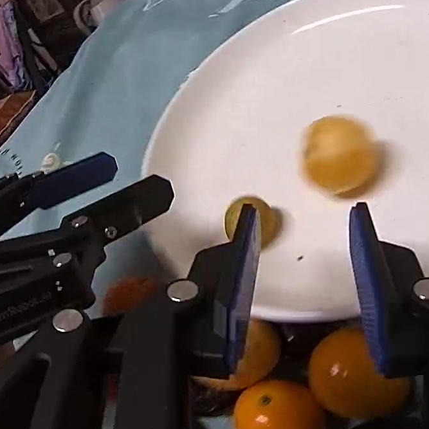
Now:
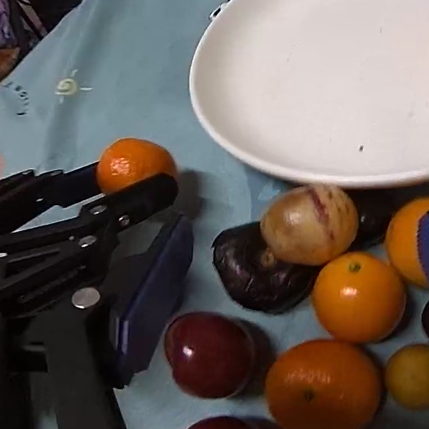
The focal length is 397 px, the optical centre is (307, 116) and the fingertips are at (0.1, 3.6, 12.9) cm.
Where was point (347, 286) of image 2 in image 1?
[260, 414]
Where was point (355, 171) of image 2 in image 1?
[291, 299]
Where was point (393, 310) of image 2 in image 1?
out of view
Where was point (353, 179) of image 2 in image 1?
[289, 314]
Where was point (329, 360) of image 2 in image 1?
out of view
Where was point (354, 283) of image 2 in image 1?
[266, 413]
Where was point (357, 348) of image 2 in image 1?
out of view
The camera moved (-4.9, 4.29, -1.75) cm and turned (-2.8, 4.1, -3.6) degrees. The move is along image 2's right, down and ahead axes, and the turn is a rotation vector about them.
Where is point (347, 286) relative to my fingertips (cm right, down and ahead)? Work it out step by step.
In image 1: (260, 414)
Lens distortion: too large to triangulate
Depth ≈ 14.0 cm
Right of the camera ≈ 1.5 cm
Down from the camera ≈ 6.4 cm
From the fingertips = (right, down, depth) - fingertips = (1.5, 6.4, 14.0) - (0.1, 3.6, 12.9) = (1.4, 2.8, 1.1) cm
Between the fingers? no
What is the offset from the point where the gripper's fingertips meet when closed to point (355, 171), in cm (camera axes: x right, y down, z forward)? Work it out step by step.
In image 1: (291, 299)
Lens distortion: large, but it mostly cancels out here
With the camera's turn undone = (291, 299) rotated by (2.8, -4.1, 3.6) degrees = (252, 275)
Disparity in y = 275 - 171 = 104 px
Pixels from centre = 275 - 116 = 159 px
Depth = (focal length * move down - pixels from centre * move ahead) / disparity = (397 * 4.29 - 159 * (-1.75)) / 104 = (1703.13 - (-278.25)) / 104 = 1981.38 / 104 = 19.1 cm
Right of the camera = (x - centre x) * depth / focal length = (355 - 307) * 19.1 / 397 = 2.3 cm
Down from the camera = (y - centre y) * depth / focal length = (171 - 116) * 19.1 / 397 = 2.6 cm
From the fingertips = (right, down, depth) - fingertips = (2.3, 2.6, 19.1) - (0.1, 3.6, 12.9) = (2.2, -1.0, 6.2) cm
Between the fingers? no
